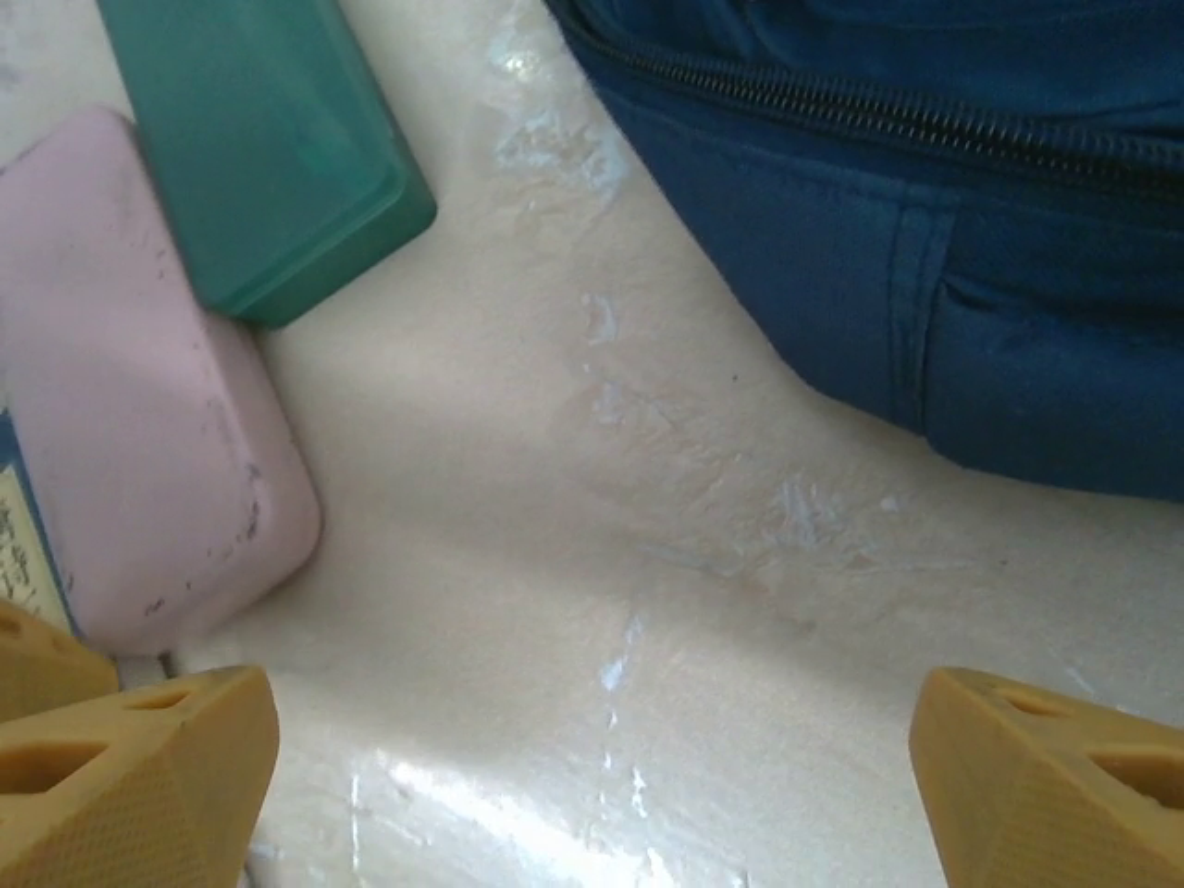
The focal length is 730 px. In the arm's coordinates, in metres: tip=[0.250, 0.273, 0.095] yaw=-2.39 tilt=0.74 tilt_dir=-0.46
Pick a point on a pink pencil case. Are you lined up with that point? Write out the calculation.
Pink pencil case: at (171, 489)
Where the gripper would land if lowered straight down: (707, 668)
Error right in the picture ~ -0.135 m
Error up in the picture ~ 0.046 m
Picture right, in the arm's axes = (cos(yaw), sin(yaw)) = (cos(-2.39), sin(-2.39)) = (-0.731, -0.683)
Picture up, in the arm's axes = (-sin(yaw), cos(yaw)) = (0.683, -0.731)
Move = error right * picture right + error up * picture up = -0.135 * (-0.731, -0.683) + 0.046 * (0.683, -0.731) = (0.130, 0.059) m
New position = tip + move = (0.250, 0.273) + (0.130, 0.059) = (0.380, 0.332) m
Length of the move = sqrt(0.130**2 + 0.059**2) = 0.143 m
Lined up (within 0.02 m)? 0.143 >= 0.02, so no
